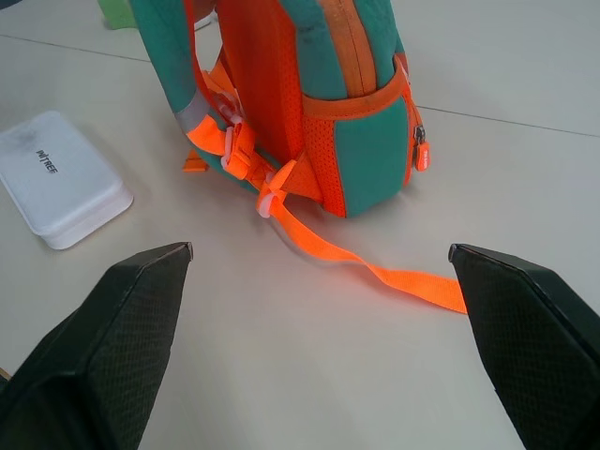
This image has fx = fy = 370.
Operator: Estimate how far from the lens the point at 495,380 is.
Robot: Close to 0.079 meters.
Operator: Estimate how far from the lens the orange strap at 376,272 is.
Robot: Close to 0.218 meters.
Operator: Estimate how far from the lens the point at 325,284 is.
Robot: Close to 0.226 meters.
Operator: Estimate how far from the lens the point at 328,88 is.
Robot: Close to 0.188 meters.
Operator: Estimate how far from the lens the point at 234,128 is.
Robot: Close to 0.236 meters.
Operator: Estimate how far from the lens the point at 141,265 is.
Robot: Close to 0.074 meters.
